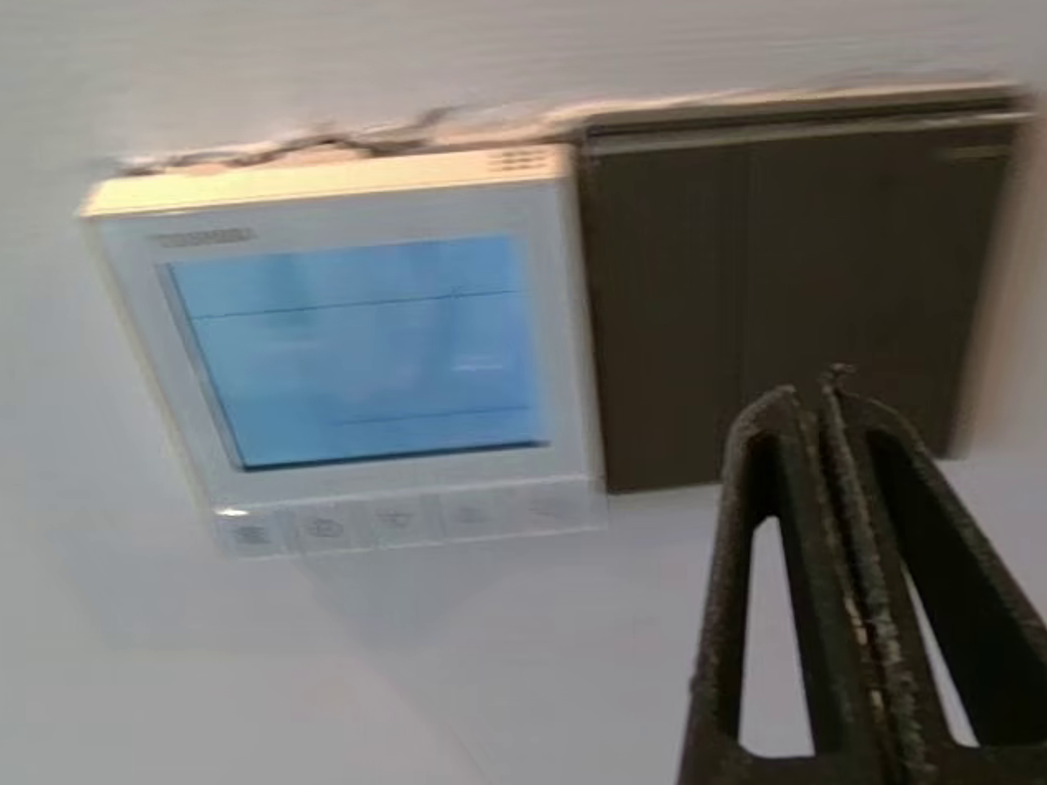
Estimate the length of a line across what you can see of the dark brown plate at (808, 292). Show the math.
Physical size ≈ 8.9 cm
Endpoints: (591, 312), (982, 277)
Size in pixels = √((982 - 591)² + (312 - 277)²) = 393 px
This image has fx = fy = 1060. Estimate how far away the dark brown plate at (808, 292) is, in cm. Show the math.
Distance = focal length · physical size / size in pixels = 1060 · 8.9 / 393 = 24.0 cm
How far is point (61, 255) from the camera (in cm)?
21.7
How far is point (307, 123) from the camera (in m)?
0.211
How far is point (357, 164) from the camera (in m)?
0.214
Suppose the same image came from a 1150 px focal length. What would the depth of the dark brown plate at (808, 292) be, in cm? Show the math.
Distance = focal length · physical size / size in pixels = 1150 · 8.9 / 393 = 26.0 cm
